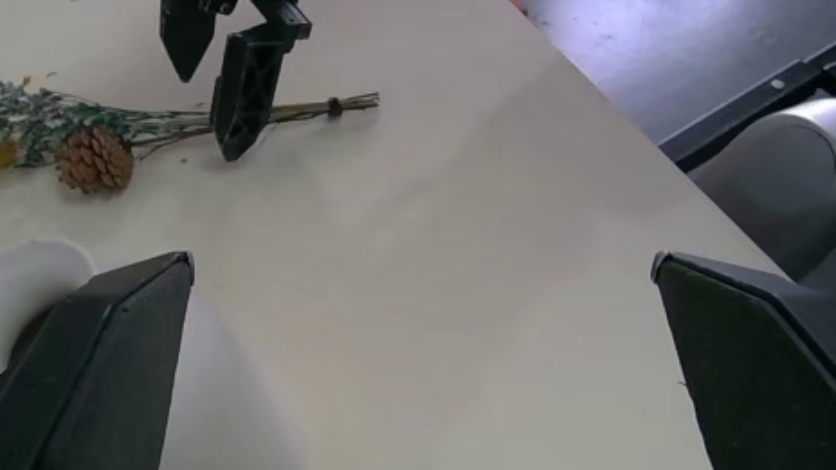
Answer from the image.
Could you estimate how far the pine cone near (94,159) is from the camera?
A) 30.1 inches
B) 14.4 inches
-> B
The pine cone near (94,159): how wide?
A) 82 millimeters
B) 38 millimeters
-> B
